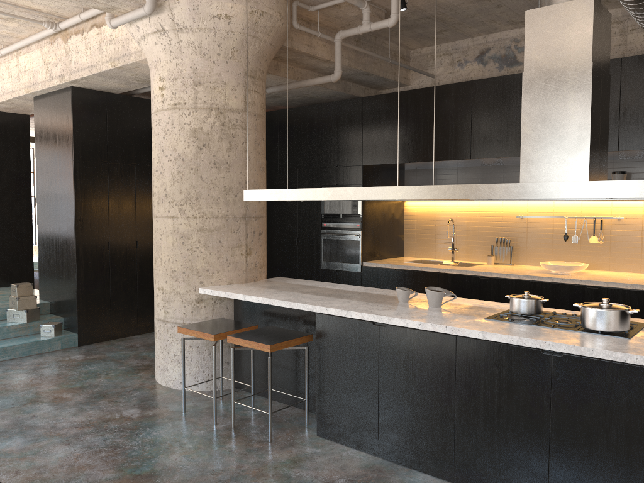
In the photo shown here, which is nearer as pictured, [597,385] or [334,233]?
[597,385]

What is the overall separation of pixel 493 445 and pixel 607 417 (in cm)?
66

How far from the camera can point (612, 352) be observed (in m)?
2.73

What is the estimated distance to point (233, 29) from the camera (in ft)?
15.7

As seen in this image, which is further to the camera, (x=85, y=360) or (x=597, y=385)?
(x=85, y=360)

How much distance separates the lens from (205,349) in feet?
16.3

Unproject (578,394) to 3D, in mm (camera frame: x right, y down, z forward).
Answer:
(1306, 780, 2842)

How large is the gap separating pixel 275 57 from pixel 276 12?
1308mm

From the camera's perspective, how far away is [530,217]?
6694 mm

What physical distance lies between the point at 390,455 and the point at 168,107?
134 inches

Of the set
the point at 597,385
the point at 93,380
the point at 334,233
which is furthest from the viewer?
the point at 334,233

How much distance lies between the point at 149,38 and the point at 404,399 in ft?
12.1

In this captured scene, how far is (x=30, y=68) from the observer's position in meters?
6.72

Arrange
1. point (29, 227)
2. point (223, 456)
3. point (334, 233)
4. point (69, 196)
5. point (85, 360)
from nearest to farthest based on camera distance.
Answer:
point (223, 456) < point (85, 360) < point (69, 196) < point (334, 233) < point (29, 227)

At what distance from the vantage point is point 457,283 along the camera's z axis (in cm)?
624

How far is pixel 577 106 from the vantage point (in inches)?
120

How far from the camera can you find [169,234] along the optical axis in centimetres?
499

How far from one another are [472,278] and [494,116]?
1759 mm

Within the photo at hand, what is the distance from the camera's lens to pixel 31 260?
8510mm

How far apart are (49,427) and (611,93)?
5.55m

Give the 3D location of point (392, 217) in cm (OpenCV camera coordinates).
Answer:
(96, -33, 760)

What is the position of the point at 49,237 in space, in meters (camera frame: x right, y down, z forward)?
(-3.36, -0.05, 6.89)

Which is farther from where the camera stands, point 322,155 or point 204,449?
point 322,155
